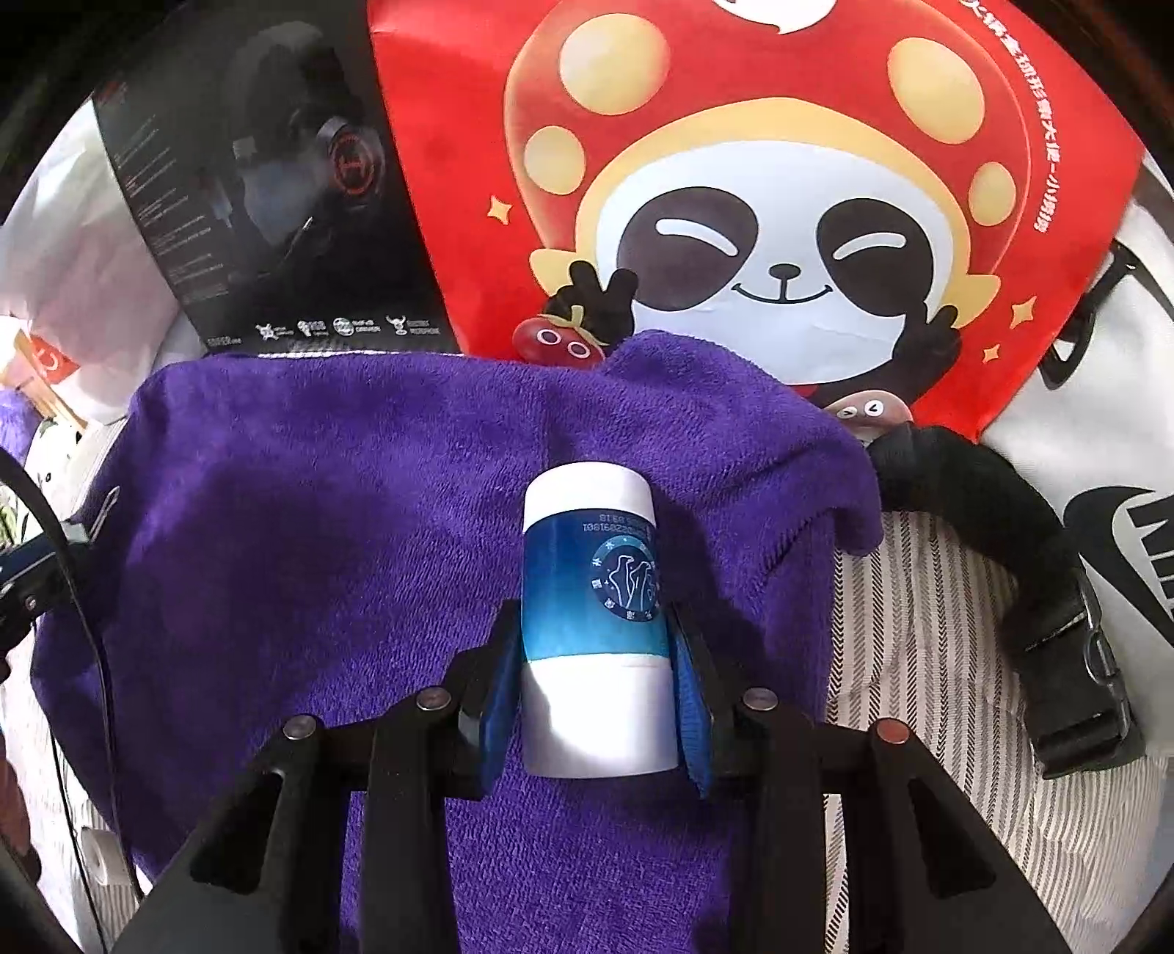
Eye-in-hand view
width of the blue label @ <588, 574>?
1.3 inches
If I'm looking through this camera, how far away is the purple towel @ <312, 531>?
5.7 inches
